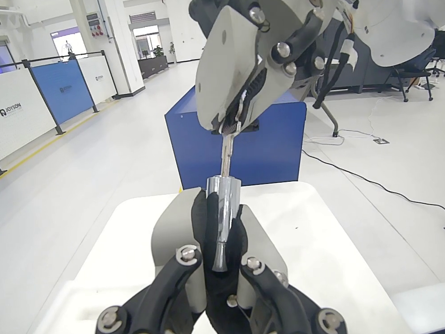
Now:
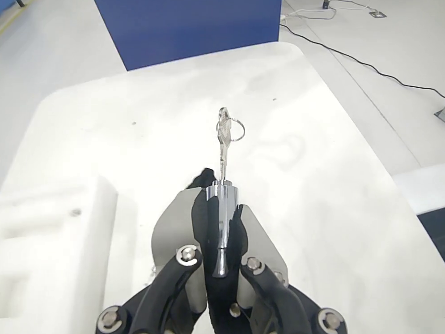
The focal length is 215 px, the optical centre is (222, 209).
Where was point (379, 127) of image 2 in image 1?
[392, 239]
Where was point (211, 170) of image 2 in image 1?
hidden
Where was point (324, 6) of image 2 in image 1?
[333, 135]
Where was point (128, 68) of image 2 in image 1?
[184, 187]
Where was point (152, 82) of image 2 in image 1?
hidden
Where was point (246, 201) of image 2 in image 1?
hidden
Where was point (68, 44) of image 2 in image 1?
[128, 147]
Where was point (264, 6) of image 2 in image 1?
[288, 157]
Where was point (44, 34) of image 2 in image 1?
[110, 136]
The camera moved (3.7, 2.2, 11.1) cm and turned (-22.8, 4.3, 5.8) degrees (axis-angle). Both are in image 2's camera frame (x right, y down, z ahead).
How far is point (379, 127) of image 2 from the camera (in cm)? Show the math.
Match in image 1: (392, 239)
Lens distortion: too large to triangulate
Depth by eye ~ 109.3 cm
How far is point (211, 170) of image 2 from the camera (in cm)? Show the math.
Match in image 1: hidden, so can't triangulate
Depth by eye ~ 30.8 cm
